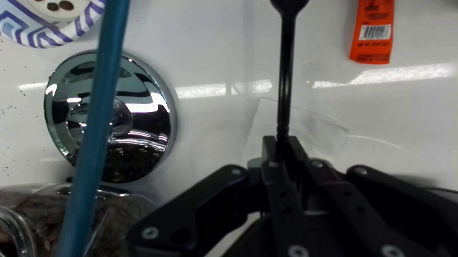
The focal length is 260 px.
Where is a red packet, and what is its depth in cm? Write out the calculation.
Location: (372, 48)
Edge pixels: (355, 28), (392, 33)
Size in pixels = √((392 − 355)² + (33 − 28)²) = 37 px
Physical size ≈ 2.9 cm
Depth = focal length × physical size / size in pixels = 260 × 2.9 / 37 = 20.4 cm
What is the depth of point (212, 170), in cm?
26.2
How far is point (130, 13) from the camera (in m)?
0.232
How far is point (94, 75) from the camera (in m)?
0.097
